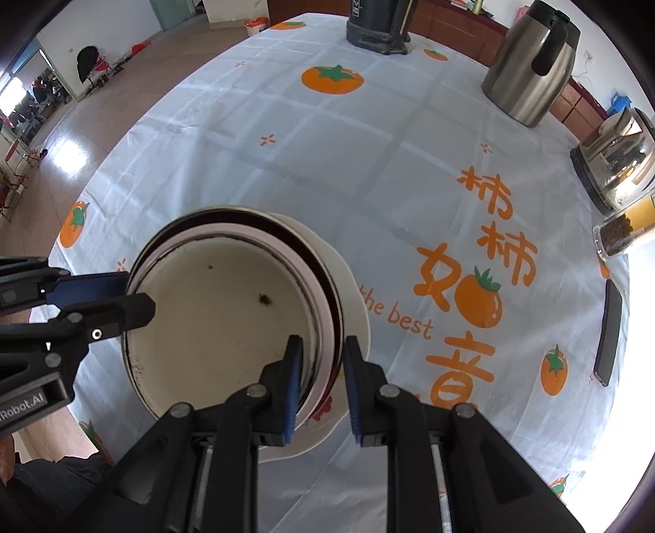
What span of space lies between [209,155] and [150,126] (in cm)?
17.3

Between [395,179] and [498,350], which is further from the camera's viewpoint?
[395,179]

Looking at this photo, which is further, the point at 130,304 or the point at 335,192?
the point at 335,192

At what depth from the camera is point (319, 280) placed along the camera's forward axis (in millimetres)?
115

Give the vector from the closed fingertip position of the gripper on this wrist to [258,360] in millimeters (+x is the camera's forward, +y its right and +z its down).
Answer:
(9, -38, 10)

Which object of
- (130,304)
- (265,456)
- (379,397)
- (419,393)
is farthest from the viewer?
(419,393)

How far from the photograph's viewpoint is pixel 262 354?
0.455ft

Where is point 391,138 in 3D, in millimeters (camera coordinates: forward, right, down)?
(243, 80, -160)

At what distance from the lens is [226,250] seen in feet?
0.403

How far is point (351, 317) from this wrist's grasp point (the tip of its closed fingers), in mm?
37

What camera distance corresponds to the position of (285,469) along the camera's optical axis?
0.550ft

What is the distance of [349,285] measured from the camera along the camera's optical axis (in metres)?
0.160

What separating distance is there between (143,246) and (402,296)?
0.870ft

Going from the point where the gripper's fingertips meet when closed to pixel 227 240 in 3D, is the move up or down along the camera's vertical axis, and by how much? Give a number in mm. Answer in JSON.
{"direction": "up", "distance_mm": 56}

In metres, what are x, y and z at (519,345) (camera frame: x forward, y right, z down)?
(0.185, 0.198, 0.064)

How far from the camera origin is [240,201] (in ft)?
0.743

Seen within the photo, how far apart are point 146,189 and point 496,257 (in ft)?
1.315

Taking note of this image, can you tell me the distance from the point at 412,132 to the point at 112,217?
38.9cm

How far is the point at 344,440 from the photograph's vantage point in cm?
17.4

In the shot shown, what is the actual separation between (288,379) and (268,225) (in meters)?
0.071

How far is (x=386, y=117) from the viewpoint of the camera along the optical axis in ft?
0.825

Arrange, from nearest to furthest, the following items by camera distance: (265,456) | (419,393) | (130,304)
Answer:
(130,304) < (265,456) < (419,393)

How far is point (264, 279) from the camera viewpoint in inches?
5.22

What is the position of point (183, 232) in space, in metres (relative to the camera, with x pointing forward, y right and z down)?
(0.115, -0.071, -0.025)

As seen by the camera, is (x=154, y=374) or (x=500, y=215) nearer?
(x=154, y=374)

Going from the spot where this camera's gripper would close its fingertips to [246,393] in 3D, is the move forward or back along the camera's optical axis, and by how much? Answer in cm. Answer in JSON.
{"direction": "back", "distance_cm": 5.3}

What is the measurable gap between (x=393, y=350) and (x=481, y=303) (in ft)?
0.318
